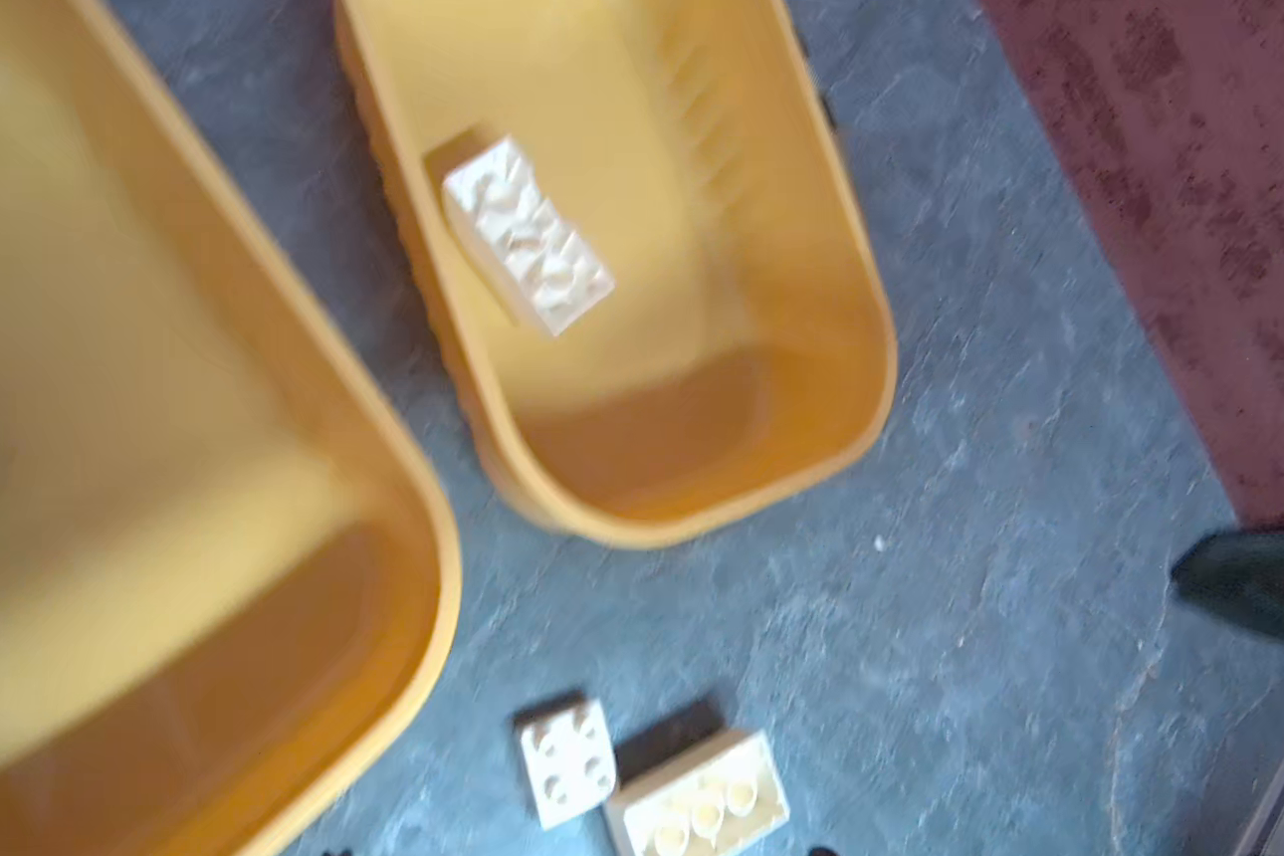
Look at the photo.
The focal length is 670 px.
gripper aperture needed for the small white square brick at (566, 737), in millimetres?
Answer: 32
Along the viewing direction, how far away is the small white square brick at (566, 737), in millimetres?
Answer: 241
